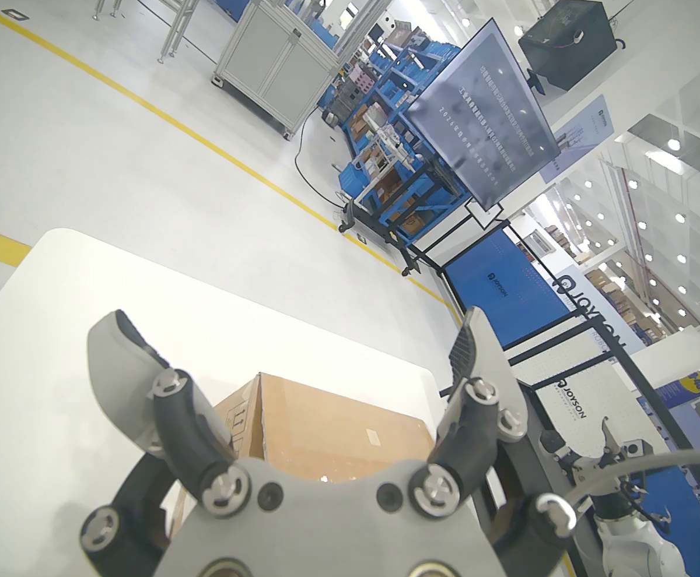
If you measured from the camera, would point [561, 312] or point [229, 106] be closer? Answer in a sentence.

For point [561, 312] versus point [229, 106], closer to the camera is point [229, 106].

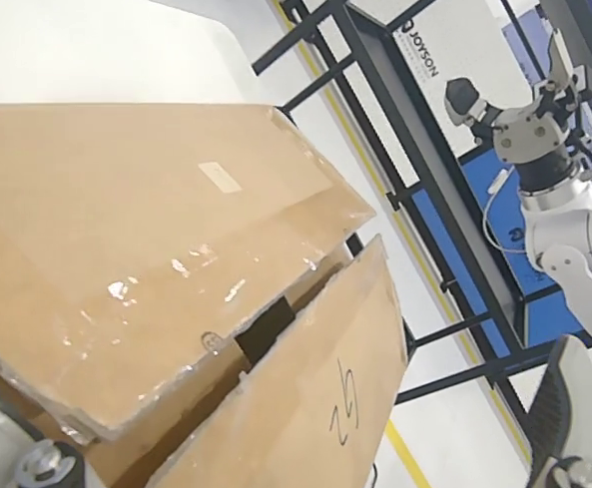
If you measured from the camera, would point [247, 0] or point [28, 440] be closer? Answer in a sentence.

For point [247, 0] versus point [28, 440], closer to the camera is point [28, 440].

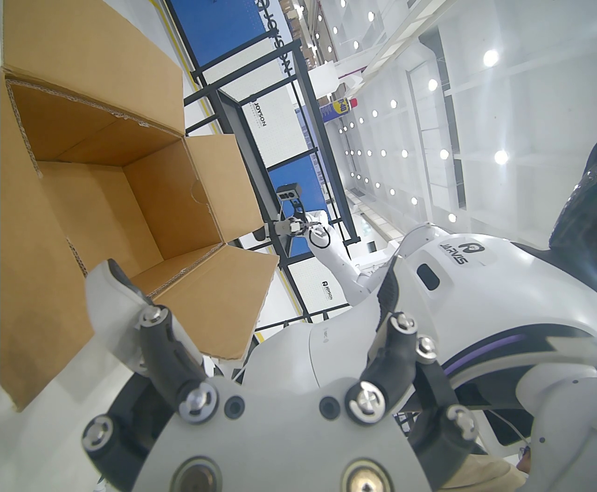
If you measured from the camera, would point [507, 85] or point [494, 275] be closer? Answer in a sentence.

For point [507, 85] versus point [494, 275], closer to the camera is point [494, 275].

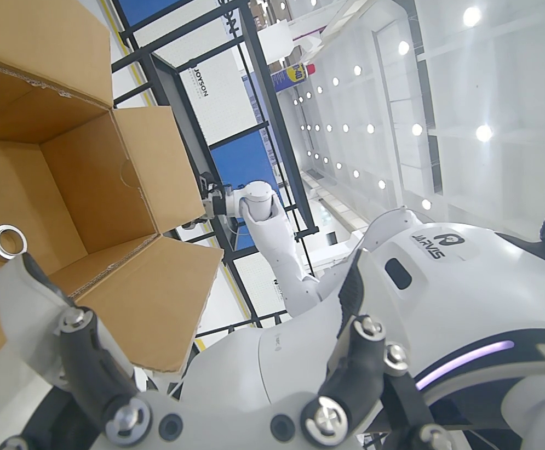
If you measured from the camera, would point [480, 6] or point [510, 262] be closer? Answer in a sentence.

For point [480, 6] versus point [510, 262], closer to the camera is point [510, 262].

